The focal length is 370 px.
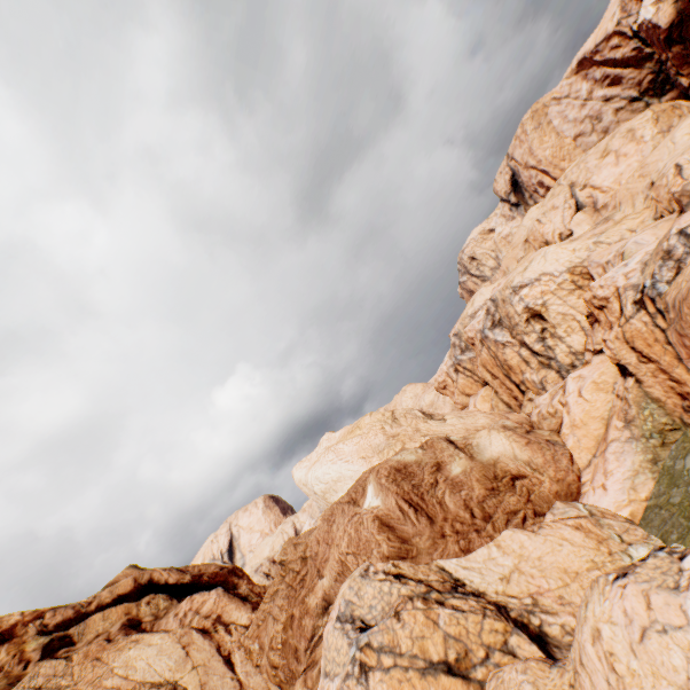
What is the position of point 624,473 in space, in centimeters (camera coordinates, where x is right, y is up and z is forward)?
(1726, -800, 2266)

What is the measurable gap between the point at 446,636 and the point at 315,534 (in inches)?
471

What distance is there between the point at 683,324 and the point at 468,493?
2009 centimetres

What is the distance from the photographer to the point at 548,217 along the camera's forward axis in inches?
2109

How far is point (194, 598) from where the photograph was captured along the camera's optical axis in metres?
27.5

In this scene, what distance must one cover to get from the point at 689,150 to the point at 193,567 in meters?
58.5

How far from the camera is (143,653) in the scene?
21269 millimetres

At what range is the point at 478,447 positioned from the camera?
2728 centimetres

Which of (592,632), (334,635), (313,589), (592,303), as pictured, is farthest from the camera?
(592,303)

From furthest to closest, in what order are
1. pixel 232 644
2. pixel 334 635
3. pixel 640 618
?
pixel 232 644
pixel 334 635
pixel 640 618

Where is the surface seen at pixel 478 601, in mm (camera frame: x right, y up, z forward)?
(6475, -12431, 17690)

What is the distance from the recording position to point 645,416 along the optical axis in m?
22.8

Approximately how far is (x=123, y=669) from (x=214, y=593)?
833 centimetres

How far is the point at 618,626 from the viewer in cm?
1005

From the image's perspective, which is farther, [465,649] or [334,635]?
[334,635]

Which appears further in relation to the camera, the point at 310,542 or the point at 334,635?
the point at 310,542

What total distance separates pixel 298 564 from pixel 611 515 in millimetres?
20304

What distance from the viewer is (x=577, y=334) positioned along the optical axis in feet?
125

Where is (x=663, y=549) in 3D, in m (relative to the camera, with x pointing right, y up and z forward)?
(9.34, -6.02, 10.75)

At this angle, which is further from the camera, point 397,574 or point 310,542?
point 310,542

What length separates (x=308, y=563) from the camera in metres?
25.2

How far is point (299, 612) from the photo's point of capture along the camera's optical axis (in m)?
21.8

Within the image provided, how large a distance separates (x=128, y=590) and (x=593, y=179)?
219ft
